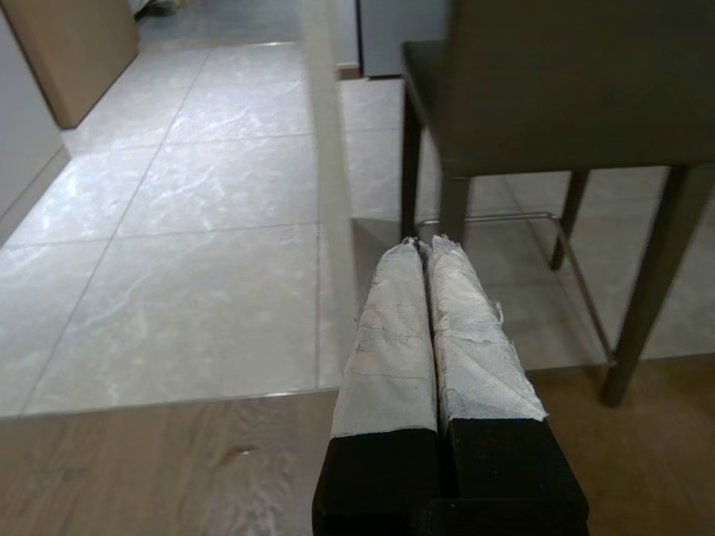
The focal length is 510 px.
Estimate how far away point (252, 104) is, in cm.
220.3
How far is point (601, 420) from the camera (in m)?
0.994
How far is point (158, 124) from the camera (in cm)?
208.9
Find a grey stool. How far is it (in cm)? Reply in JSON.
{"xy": [577, 86], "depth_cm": 57.2}
